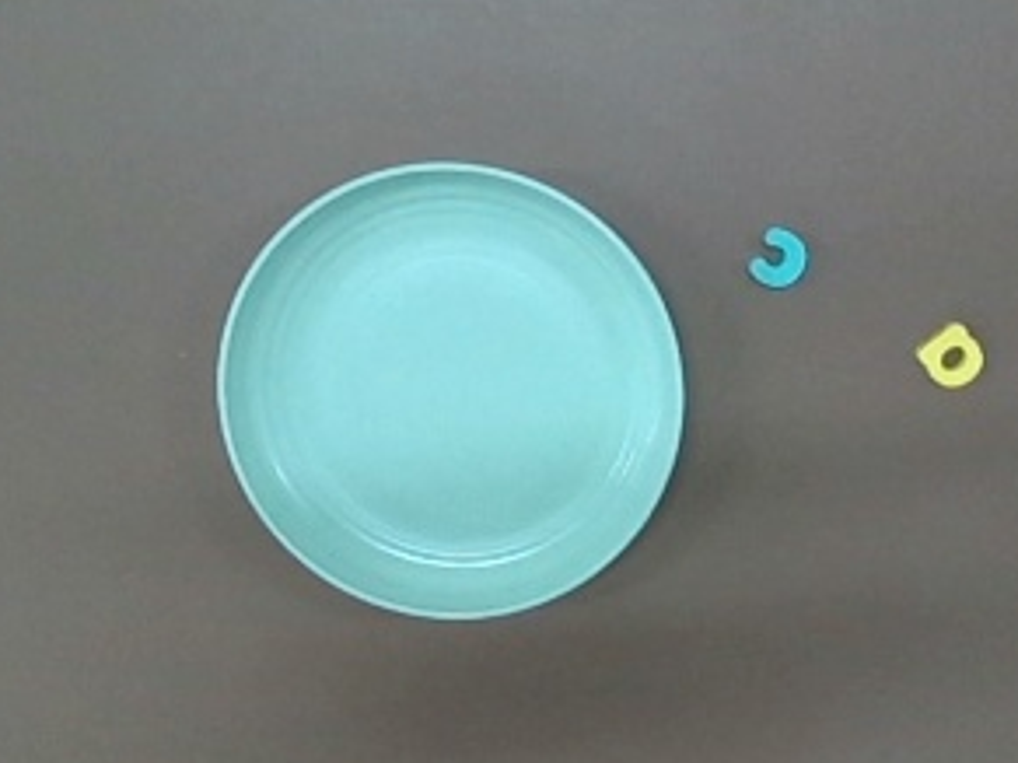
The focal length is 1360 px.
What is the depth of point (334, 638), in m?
0.629
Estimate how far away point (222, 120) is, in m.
0.574
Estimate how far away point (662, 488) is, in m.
0.609
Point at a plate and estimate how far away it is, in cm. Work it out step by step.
Pixel: (449, 348)
Edges: (218, 390), (683, 390)
Span in pixels = 683 − 218 = 465 px
Actual span ≈ 19.7 cm
Depth = focal length × actual span / span in pixels = 1360 × 19.7 / 465 = 57.6 cm
